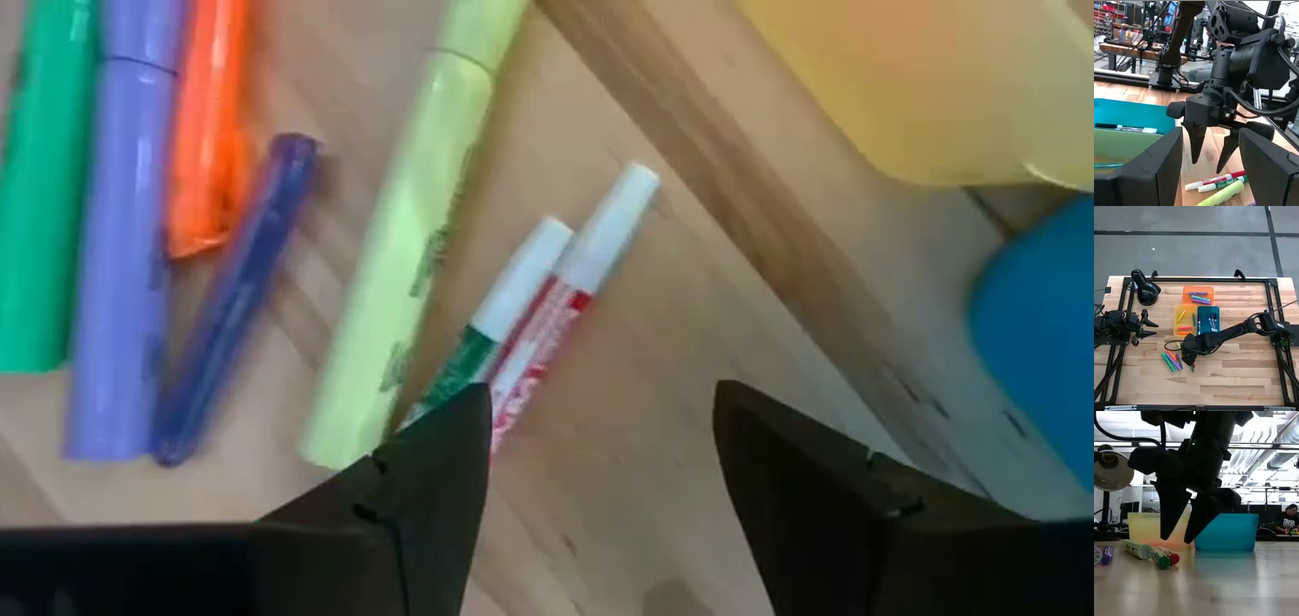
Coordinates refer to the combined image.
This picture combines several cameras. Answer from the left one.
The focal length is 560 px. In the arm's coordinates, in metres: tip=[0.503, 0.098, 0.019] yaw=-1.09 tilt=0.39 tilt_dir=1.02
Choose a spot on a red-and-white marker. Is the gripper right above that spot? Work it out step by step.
Red-and-white marker: pixel (568, 312)
Where the gripper would land: (611, 389)
Gap right in the image ≈ -0.010 m
Gap up in the image ≈ 0.018 m
Image right, in the arm's axes = (cos(yaw), sin(yaw)) = (cos(-1.09), sin(-1.09)) = (0.462, -0.887)
Image up, in the arm's axes = (-sin(yaw), cos(yaw)) = (0.887, 0.462)
Move = gap right · image right + gap up · image up = -0.010 · (0.462, -0.887) + 0.018 · (0.887, 0.462) = (0.011, 0.017) m
Target = tip + move = (0.503, 0.098) + (0.011, 0.017) = (0.514, 0.115) m
Length of the move = √(0.011² + 0.017²) = 0.02025 m
Lined up (within 0.02 m)? 0.02025 ≥ 0.02, so no
